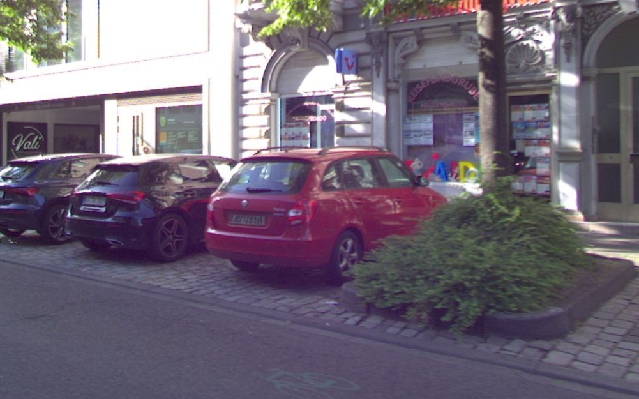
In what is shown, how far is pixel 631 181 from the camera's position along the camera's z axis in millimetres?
11451

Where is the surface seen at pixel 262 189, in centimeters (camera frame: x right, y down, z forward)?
(-64, -11, 697)

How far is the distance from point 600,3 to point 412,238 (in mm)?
6276

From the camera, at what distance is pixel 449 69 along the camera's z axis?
43.0ft

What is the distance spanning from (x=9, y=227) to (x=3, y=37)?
598 cm

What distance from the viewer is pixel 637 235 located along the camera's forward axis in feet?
35.9

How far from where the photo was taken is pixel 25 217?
30.8 feet

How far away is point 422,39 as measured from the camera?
42.6 ft

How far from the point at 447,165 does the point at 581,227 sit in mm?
6913

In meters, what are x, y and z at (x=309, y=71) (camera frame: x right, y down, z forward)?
(-0.25, -2.88, 14.66)

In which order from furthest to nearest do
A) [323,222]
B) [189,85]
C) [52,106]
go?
[52,106], [189,85], [323,222]

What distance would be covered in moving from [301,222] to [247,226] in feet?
2.21

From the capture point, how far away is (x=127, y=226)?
800 centimetres

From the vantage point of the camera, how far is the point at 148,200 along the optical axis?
828 centimetres

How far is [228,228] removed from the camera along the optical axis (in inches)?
282

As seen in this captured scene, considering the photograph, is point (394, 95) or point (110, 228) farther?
point (394, 95)

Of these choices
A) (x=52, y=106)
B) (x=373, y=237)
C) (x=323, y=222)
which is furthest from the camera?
(x=52, y=106)

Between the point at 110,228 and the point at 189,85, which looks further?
the point at 189,85

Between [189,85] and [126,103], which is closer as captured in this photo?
[189,85]

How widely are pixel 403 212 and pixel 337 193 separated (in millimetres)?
1355

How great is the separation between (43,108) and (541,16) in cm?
1658

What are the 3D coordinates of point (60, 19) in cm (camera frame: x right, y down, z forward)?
(-608, -410, 1403)

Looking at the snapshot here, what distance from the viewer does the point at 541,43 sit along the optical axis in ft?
39.0
